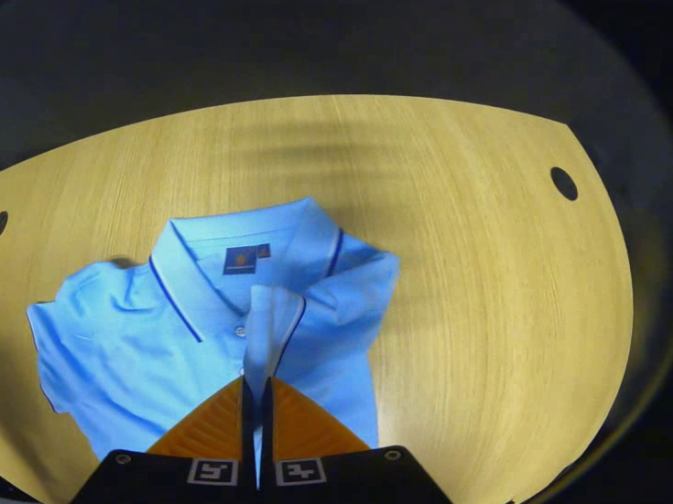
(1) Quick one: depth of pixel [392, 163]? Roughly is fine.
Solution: 30 cm
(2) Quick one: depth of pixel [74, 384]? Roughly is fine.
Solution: 18 cm
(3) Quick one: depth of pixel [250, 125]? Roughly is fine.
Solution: 31 cm
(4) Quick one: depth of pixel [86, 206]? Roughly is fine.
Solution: 25 cm
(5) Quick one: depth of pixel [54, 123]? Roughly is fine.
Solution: 21 cm
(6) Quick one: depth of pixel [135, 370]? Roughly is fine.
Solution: 20 cm
